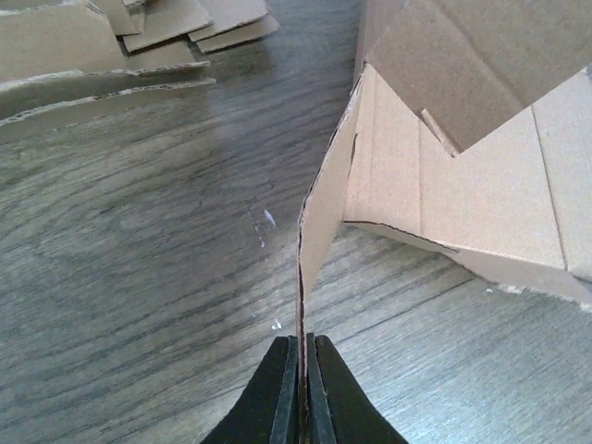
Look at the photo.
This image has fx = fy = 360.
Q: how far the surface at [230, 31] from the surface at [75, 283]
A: The actual distance between the surface at [230, 31] and the surface at [75, 283] is close to 18.0 centimeters.
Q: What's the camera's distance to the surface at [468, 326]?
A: Measured from the camera, the surface at [468, 326] is 21.5 centimeters away.
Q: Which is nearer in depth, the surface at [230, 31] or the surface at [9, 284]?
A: Of the surface at [230, 31] and the surface at [9, 284], the camera is closer to the surface at [9, 284].
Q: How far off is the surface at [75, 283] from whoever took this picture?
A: The distance between the camera and the surface at [75, 283] comes out to 19.4 centimeters.
